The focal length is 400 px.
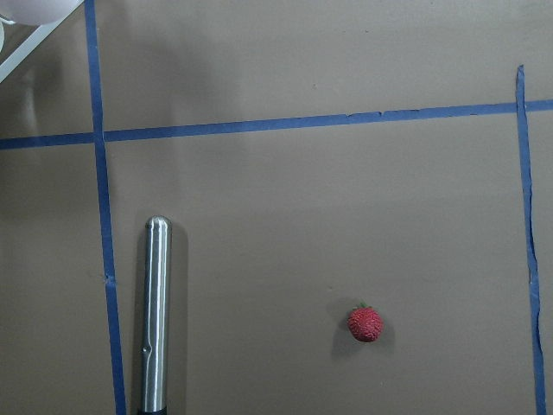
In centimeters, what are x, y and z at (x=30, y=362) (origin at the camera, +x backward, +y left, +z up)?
(-37.5, 23.1, -14.3)

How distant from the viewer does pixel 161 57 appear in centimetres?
37.5

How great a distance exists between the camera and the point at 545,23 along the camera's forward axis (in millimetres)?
378

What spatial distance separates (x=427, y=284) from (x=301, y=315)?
0.401 feet

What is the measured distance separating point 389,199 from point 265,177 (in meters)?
0.118

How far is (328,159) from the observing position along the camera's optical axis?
377mm

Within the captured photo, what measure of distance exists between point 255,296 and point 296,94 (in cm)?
19.3

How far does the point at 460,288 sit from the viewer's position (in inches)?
14.93

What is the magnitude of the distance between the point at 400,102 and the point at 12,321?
0.417 metres

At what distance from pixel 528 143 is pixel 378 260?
0.181 meters

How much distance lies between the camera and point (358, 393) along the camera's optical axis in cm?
37.9

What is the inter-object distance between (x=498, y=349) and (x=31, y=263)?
1.465 ft

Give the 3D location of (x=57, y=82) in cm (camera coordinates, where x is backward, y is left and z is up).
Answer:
(-37.4, 20.5, 11.9)

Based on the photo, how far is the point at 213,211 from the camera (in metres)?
0.376

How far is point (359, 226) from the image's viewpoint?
0.378 metres

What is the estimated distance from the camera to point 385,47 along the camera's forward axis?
0.377 metres

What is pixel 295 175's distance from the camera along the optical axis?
0.377m

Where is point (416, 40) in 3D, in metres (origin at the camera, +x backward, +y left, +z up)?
(-0.378, -0.132, 0.160)
